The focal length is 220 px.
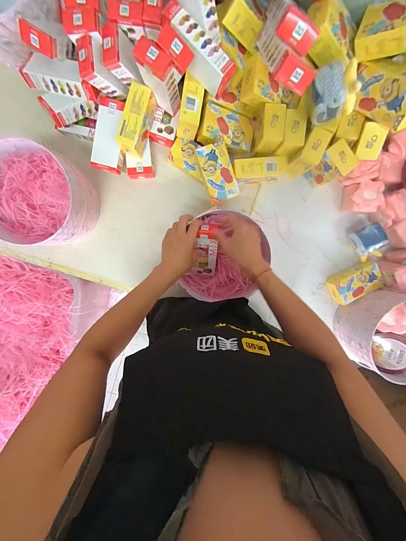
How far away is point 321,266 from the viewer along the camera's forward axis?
665 mm

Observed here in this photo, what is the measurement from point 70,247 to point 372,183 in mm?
837

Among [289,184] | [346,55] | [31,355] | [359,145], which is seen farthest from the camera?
[31,355]

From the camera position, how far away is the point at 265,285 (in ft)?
1.332

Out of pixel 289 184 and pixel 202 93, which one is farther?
pixel 289 184

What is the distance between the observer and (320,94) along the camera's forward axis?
414mm

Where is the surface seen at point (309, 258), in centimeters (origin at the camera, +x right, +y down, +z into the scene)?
(31.9, -3.7, 66.8)

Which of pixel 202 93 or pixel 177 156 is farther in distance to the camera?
pixel 177 156

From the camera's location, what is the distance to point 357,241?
23.90 inches

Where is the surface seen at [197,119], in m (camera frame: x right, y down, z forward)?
(-0.012, -0.340, 0.500)

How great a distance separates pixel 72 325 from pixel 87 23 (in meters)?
0.745

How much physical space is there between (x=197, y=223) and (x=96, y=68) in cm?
37.4

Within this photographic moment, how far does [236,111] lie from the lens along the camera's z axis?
0.541 m

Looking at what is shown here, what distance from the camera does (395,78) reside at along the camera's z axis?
391mm

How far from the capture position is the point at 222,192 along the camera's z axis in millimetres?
538

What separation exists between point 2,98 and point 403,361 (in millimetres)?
1315

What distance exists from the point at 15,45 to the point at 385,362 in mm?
1172

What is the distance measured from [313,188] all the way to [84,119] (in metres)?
0.635

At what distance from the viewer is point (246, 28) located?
436 millimetres

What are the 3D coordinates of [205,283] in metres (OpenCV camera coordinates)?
(0.007, 0.033, 0.578)

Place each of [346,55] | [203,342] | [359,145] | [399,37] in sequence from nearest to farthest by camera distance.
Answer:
[203,342], [399,37], [346,55], [359,145]

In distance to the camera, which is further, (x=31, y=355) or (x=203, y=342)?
(x=31, y=355)

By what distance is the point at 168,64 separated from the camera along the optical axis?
411 millimetres
